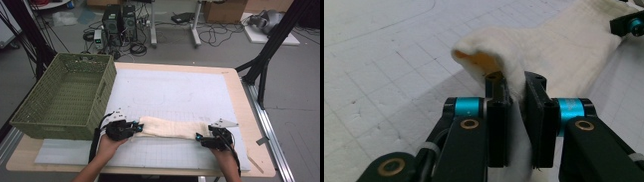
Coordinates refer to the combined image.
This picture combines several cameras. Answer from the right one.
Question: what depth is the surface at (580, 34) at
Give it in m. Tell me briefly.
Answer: The z-distance from the camera to the surface at (580, 34) is 0.238 meters.

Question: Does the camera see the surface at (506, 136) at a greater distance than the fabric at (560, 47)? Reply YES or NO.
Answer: NO

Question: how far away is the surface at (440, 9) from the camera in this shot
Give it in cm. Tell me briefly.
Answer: The distance from the camera to the surface at (440, 9) is 22.9 centimeters.

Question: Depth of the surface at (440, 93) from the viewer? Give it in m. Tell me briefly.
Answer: The z-distance from the camera to the surface at (440, 93) is 0.162 meters.

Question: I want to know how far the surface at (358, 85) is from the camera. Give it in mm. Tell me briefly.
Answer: The camera sees the surface at (358, 85) at a depth of 152 millimeters.

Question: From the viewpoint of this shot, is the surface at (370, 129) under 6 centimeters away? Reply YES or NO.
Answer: NO

